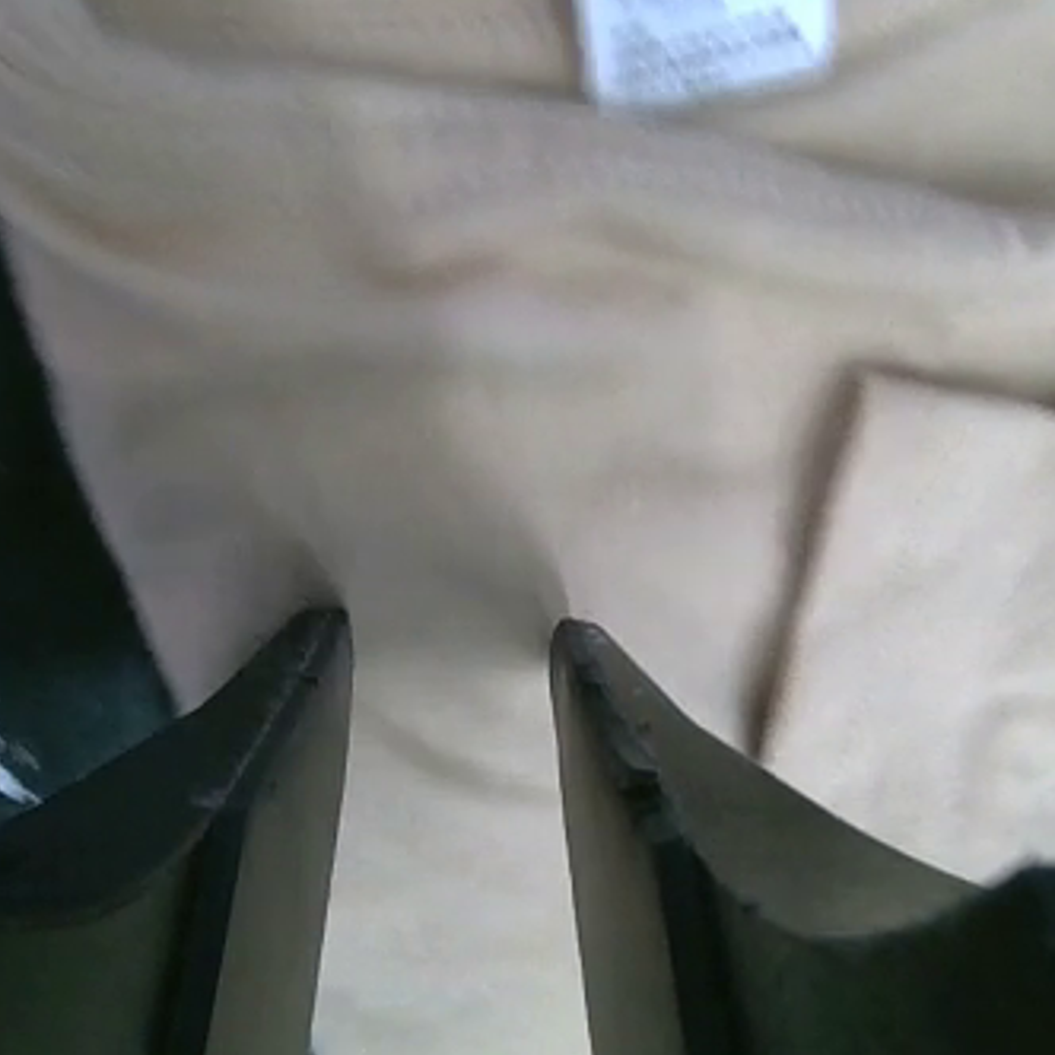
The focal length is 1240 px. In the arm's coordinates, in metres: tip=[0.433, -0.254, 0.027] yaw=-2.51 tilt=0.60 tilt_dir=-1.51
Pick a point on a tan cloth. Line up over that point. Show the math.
Tan cloth: pixel (983, 401)
Going straight down, the gripper lands at: (420, 609)
Offset right in the picture ≈ 0.077 m
Offset up in the picture ≈ 0.023 m
Picture right, in the arm's axes = (cos(yaw), sin(yaw)) = (cos(-2.51), sin(-2.51)) = (-0.807, -0.590)
Picture up, in the arm's axes = (-sin(yaw), cos(yaw)) = (0.590, -0.807)
Move = offset right * picture right + offset up * picture up = 0.077 * (-0.807, -0.590) + 0.023 * (0.590, -0.807) = (-0.049, -0.064) m
Target = tip + move = (0.433, -0.254) + (-0.049, -0.064) = (0.384, -0.318) m
Distance to move = sqrt((-0.049)^2 + (-0.064)^2) = 0.081 m
Lined up already (within 0.02 m)? 0.081 >= 0.02, so no
